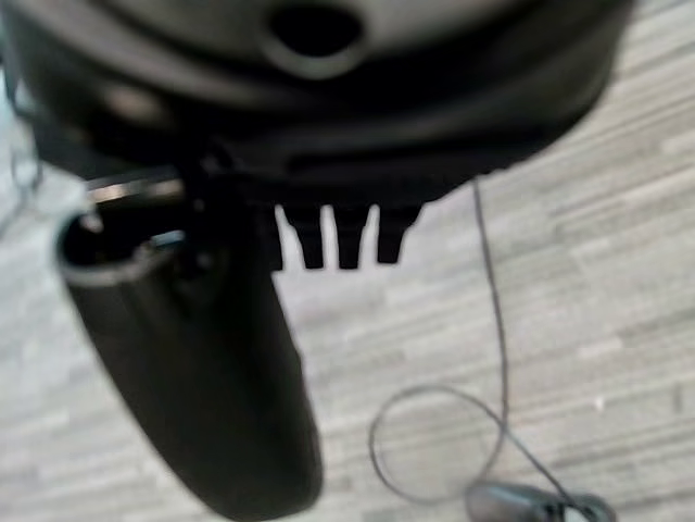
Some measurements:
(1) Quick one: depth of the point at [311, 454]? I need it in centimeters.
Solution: The point at [311, 454] sits about 8.5cm away.
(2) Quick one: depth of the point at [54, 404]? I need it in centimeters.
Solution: The point at [54, 404] sits about 93.4cm away.
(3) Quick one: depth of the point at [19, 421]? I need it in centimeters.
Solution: The point at [19, 421] sits about 97.9cm away.
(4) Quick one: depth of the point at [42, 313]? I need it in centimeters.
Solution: The point at [42, 313] sits about 102.6cm away.
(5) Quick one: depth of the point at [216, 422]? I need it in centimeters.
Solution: The point at [216, 422] sits about 6.4cm away.
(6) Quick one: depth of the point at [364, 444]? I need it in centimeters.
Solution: The point at [364, 444] sits about 60.8cm away.
